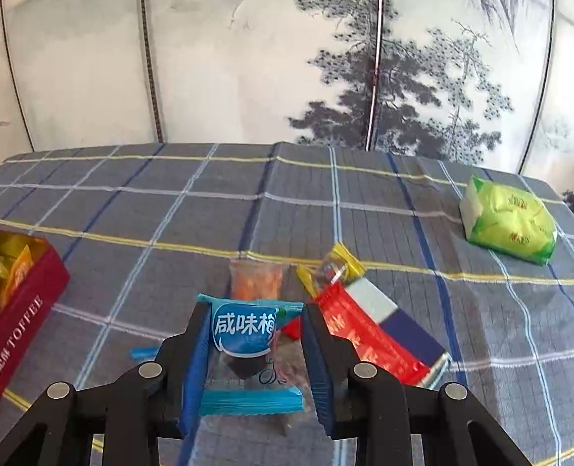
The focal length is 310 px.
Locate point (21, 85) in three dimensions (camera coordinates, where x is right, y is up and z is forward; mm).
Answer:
(-770, 444, 586)

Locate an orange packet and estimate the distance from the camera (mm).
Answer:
(257, 282), 271 mm

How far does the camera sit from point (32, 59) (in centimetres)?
54.0

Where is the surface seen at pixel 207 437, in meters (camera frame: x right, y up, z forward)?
(-0.051, -0.143, 0.177)

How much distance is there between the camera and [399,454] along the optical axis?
4.9cm

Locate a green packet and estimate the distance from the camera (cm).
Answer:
[507, 226], 31.1 cm

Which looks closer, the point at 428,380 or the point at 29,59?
the point at 428,380

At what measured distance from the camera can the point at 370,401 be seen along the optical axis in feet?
0.225

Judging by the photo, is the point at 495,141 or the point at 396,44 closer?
the point at 396,44

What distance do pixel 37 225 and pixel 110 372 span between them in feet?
0.946

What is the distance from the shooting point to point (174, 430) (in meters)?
0.061

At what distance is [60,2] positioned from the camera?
449mm

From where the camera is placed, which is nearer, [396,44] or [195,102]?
[396,44]

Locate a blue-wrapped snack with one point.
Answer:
(247,343)

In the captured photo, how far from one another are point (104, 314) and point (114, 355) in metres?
0.049

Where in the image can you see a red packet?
(371, 343)

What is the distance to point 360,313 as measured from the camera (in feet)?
0.765

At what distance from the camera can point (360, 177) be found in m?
0.461

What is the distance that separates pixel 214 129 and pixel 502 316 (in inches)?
26.21

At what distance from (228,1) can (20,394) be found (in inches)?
27.63

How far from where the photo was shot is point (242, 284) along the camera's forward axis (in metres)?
0.270

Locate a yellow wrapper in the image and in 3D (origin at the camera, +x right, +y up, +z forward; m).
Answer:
(330, 267), at (0.040, -0.031, 0.282)
